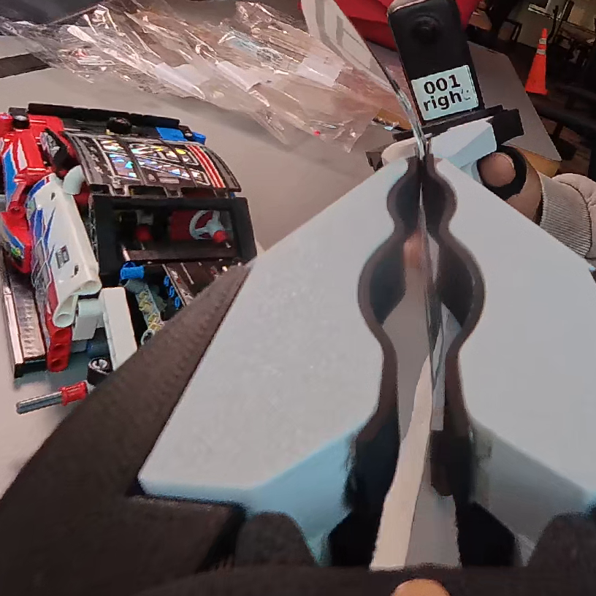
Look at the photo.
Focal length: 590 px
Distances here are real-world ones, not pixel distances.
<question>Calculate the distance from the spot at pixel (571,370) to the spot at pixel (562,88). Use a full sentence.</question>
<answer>Measured point to point, the spot at pixel (571,370) and the spot at pixel (562,88) are 164.9 centimetres apart.</answer>
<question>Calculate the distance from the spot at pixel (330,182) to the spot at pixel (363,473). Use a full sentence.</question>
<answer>Measured point to point, the spot at pixel (330,182) and the spot at pixel (363,473) are 47.7 centimetres apart.</answer>
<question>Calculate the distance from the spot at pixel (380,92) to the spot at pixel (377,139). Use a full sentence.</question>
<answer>Measured point to point, the spot at pixel (380,92) and the spot at pixel (377,139) are 7.0 centimetres apart.</answer>
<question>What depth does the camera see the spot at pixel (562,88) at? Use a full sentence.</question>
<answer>The estimated depth of the spot at pixel (562,88) from the camera is 144.4 centimetres.</answer>
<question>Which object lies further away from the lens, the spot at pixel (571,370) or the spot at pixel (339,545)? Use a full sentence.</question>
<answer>Of the spot at pixel (571,370) and the spot at pixel (339,545), the one farther from the camera is the spot at pixel (339,545).</answer>
